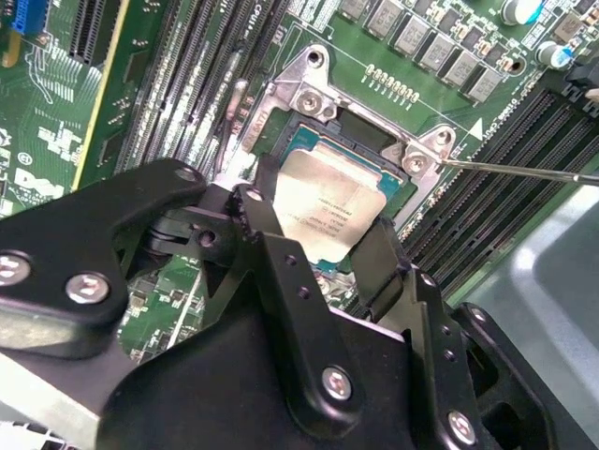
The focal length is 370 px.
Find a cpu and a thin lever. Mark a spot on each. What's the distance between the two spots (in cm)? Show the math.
Cpu: at (332, 197), depth ≈ 14.6 cm
Thin lever: at (524, 170), depth ≈ 10.9 cm
Gap across the image ≈ 5.4 cm
Depth gap = 14.6 - 10.9 = 3.7 cm
Total distance = √(gap across the image² + depth gap²) = √(5.4² + 3.7²) = 6.5 cm
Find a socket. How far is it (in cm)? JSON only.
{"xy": [303, 93], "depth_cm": 13.0}
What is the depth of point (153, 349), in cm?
20.7
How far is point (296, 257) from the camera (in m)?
0.087
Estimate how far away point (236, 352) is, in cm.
6.8
